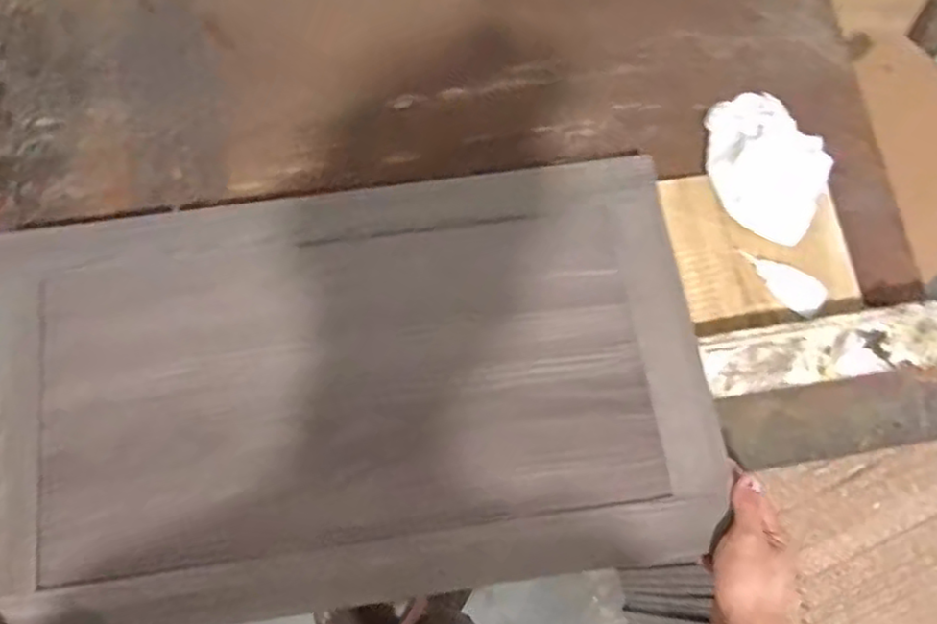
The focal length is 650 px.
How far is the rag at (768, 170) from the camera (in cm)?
69.0
